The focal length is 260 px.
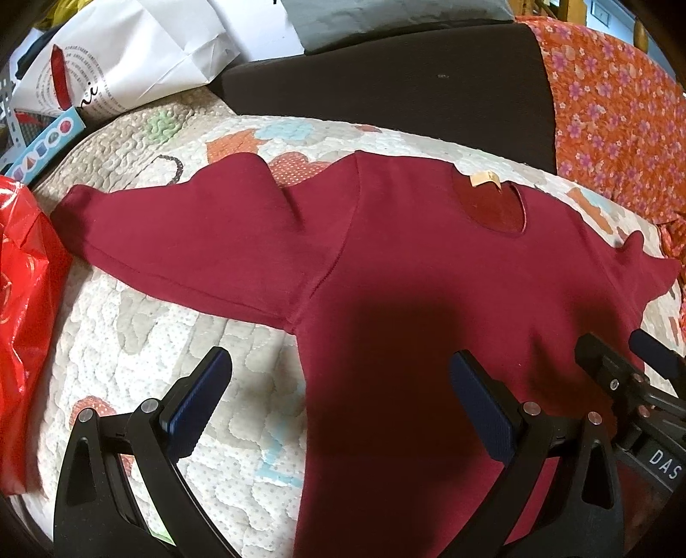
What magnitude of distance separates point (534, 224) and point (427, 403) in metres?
0.235

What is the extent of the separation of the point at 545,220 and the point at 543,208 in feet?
0.079

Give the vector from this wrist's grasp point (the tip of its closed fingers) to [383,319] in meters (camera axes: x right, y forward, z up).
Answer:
(0.029, 0.038, 0.010)

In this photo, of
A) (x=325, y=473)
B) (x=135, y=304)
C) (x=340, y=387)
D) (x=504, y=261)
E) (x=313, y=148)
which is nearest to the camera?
(x=325, y=473)

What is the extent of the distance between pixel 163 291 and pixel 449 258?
0.233m

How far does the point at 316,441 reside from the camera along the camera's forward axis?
0.420 feet

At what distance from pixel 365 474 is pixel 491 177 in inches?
12.09

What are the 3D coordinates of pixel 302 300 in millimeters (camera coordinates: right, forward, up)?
(-24, 168, -12)

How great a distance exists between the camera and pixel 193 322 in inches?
6.88

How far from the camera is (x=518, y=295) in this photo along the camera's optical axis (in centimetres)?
18.5

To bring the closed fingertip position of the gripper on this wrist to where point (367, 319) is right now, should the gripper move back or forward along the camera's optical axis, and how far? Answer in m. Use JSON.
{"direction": "forward", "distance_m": 0.037}

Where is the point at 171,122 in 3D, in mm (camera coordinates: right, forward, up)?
(-306, 346, 288)

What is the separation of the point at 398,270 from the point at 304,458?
5.65 inches

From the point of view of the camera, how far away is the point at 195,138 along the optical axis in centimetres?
32.5

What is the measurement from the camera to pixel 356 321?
0.166 metres

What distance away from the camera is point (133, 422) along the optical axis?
0.054 metres

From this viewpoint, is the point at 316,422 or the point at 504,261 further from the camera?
the point at 504,261

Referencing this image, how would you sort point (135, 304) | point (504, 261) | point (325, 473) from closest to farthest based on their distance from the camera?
point (325, 473)
point (135, 304)
point (504, 261)

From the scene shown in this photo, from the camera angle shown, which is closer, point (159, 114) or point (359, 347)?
point (359, 347)

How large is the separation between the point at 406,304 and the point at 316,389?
8.2cm

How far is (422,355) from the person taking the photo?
6.17 inches

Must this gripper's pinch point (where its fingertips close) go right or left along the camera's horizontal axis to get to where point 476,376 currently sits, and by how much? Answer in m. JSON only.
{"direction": "right", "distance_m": 0.052}

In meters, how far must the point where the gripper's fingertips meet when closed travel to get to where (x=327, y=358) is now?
0.027

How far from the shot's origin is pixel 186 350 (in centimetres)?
16.3

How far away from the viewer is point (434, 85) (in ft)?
0.999

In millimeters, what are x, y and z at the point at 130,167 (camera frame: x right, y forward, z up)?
(-325, 288, 178)

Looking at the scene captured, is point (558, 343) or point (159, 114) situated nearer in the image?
point (558, 343)
